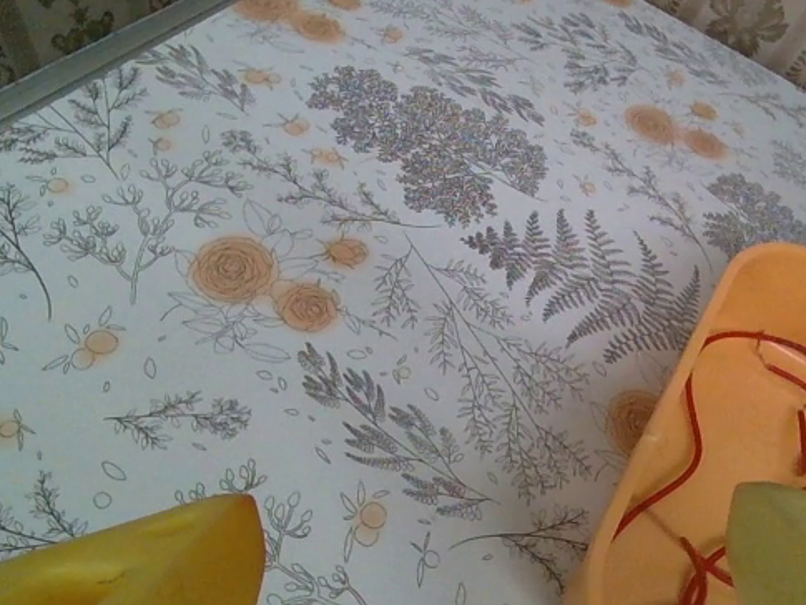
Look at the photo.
Ignoring left-right and up-down, how far ahead of the fingers along the approach axis is the orange tray @ (785, 291)? -> Around 233mm
sideways move needed to align with the orange tray @ (785, 291)? -> Right: 156mm
